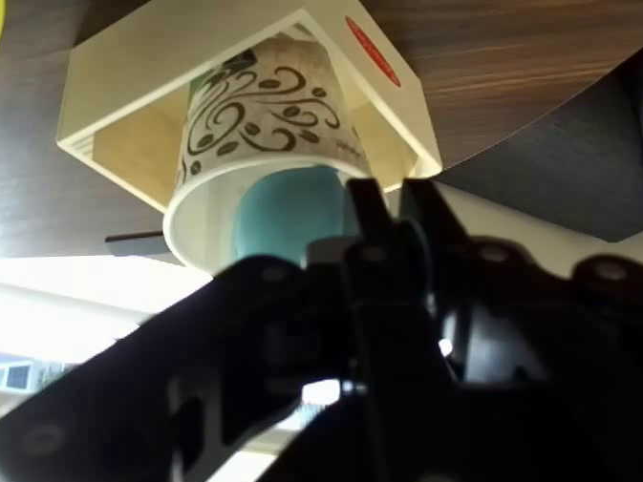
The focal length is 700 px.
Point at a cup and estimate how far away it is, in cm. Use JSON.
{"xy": [267, 127], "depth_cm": 25.2}
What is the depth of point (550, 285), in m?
0.12
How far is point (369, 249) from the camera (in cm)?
12.8
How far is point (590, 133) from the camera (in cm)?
122.6
